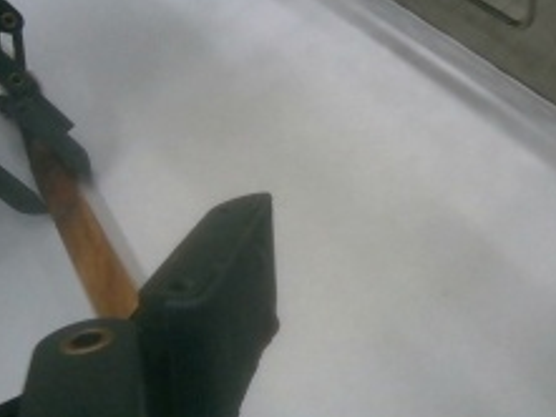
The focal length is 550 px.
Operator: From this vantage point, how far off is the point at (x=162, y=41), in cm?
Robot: 29.7 cm.
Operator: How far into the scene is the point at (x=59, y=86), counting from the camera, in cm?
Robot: 30.2 cm.
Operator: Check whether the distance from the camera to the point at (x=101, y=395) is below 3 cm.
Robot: No.
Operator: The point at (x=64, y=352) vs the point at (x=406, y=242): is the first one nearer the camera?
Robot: Yes.
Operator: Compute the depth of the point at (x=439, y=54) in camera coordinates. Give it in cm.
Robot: 23.8 cm.
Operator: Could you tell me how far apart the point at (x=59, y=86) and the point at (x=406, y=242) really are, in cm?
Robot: 20.2 cm.
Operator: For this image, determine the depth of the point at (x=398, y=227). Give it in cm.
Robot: 20.2 cm.
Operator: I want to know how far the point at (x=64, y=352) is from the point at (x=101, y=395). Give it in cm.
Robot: 1.0 cm.
